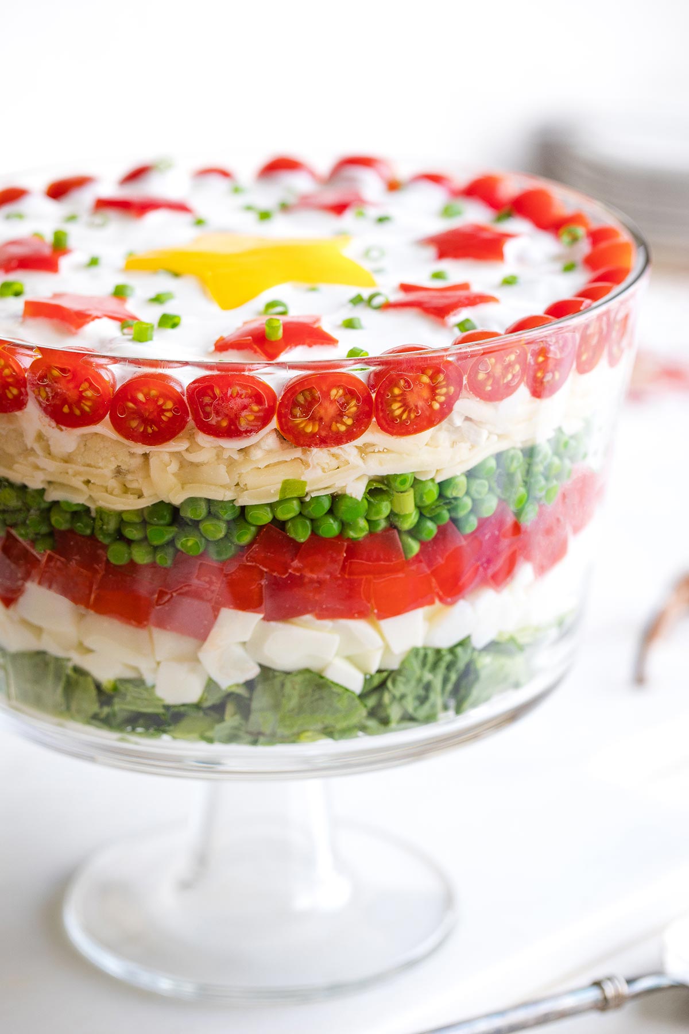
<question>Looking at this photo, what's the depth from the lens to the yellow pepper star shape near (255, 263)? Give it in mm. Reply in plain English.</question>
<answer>It's roughly 483 mm from the lens.</answer>
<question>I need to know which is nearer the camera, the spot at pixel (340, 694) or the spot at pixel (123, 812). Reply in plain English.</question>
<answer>It's the spot at pixel (340, 694).</answer>
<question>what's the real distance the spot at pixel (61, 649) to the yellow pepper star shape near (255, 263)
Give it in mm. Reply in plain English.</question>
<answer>Close to 122 mm.</answer>
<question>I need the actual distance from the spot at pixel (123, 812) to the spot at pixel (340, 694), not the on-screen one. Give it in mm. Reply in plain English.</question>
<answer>Close to 158 mm.</answer>
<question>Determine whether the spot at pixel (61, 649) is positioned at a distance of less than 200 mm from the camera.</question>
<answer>no</answer>
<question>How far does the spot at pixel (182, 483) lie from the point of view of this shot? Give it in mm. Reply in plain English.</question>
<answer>397 mm.</answer>
